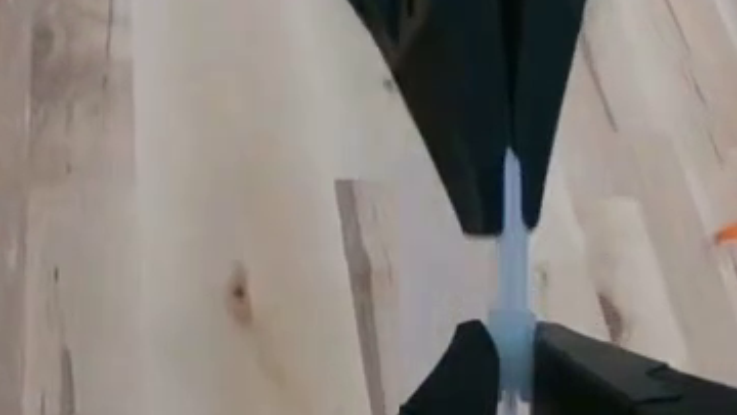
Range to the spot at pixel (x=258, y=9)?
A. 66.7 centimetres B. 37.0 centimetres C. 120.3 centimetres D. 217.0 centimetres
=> B
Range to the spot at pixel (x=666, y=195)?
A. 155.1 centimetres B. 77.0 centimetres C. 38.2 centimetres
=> C
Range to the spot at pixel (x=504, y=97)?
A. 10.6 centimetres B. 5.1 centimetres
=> A
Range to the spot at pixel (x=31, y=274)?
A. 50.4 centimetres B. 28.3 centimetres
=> B
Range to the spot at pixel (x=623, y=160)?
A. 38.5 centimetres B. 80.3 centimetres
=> A
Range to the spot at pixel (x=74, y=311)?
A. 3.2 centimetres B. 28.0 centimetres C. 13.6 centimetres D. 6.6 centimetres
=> B
